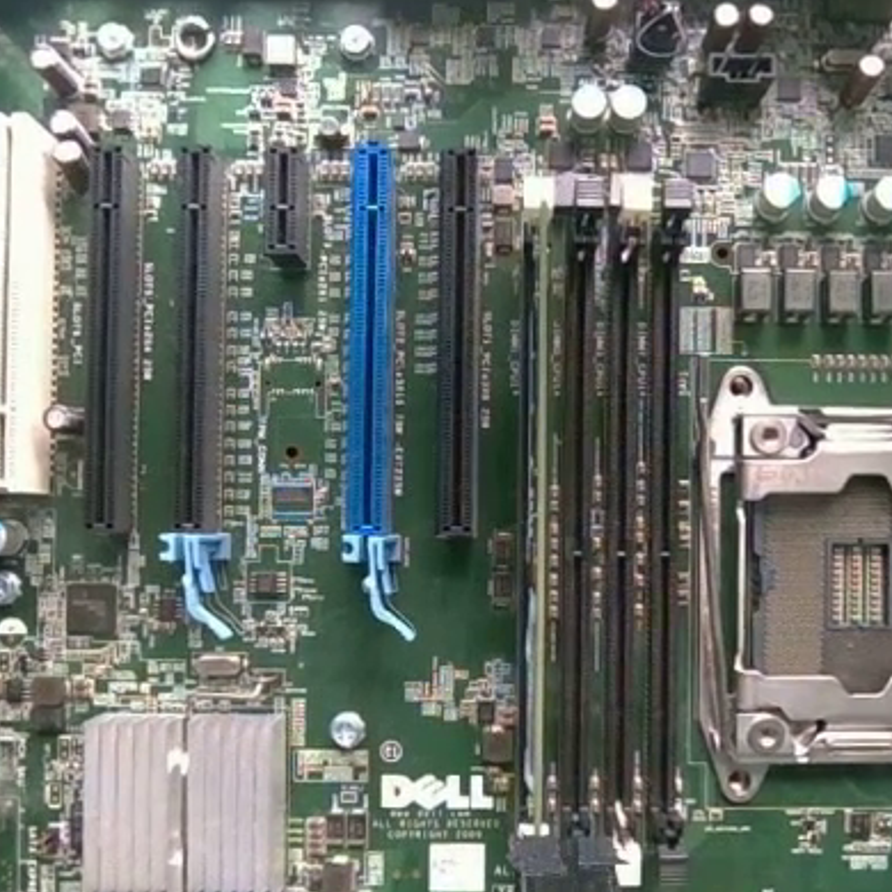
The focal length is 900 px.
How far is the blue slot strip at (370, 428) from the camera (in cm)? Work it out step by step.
Real size ≈ 10.9 cm
Edges: (359, 147), (379, 618)
Apparent size = √((379 − 359)² + (618 − 147)²) = 471 px
Depth = focal length × real size / apparent size = 900 × 10.9 / 471 = 20.8 cm
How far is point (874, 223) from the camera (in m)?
0.220
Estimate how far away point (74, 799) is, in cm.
21.5
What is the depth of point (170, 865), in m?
0.207
